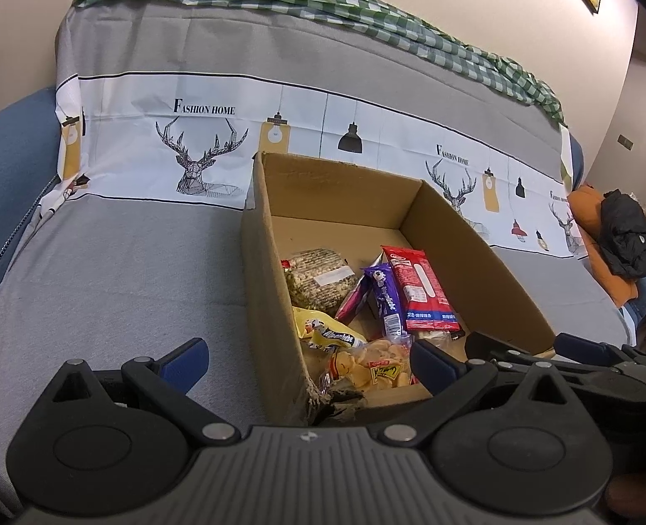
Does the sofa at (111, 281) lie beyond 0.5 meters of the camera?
No
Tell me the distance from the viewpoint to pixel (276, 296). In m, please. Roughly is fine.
The camera is 0.21 meters from pixel (276, 296).
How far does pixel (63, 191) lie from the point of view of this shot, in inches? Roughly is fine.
Depth: 15 inches.
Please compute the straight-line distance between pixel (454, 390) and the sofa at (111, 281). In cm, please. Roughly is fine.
Just about 37 centimeters.
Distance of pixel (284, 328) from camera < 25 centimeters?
Yes
